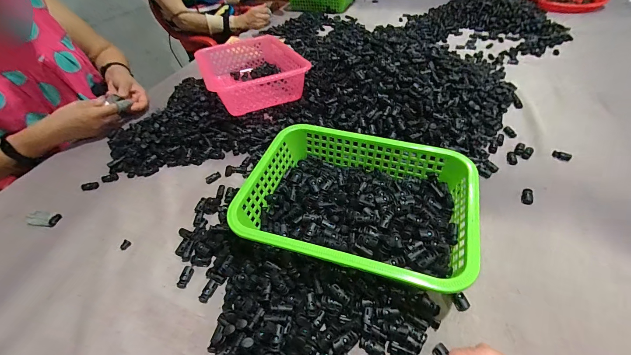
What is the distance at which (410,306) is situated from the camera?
13.24 inches

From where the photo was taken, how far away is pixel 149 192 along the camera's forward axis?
0.511 metres

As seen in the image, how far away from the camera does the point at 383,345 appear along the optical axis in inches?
12.51

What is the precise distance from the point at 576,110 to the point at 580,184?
24.6 cm

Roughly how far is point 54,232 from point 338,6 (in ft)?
4.275

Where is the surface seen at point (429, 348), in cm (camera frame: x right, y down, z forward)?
(12.4, 18.7, 31.3)

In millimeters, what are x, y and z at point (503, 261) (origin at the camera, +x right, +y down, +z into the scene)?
(249, 112, 381)

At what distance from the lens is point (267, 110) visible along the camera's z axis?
2.217ft

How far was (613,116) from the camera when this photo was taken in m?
0.600

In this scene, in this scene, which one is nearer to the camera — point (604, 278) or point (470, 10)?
point (604, 278)

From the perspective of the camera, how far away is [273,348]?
30.5 centimetres

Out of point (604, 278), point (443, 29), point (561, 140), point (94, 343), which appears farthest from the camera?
point (443, 29)

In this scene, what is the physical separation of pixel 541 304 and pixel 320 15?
122.9 centimetres

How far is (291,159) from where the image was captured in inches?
19.24

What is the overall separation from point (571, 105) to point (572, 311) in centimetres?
50.3

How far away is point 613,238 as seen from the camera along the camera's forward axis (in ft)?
1.287

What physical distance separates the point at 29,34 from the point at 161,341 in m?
0.754

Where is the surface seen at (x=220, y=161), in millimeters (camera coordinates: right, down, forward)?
(-187, -32, 563)

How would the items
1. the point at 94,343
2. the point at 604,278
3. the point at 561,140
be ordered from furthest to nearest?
the point at 561,140 > the point at 604,278 > the point at 94,343

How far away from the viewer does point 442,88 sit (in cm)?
54.9

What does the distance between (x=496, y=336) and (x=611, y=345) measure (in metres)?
0.116

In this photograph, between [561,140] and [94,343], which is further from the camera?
[561,140]

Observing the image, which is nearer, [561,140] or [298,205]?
[298,205]
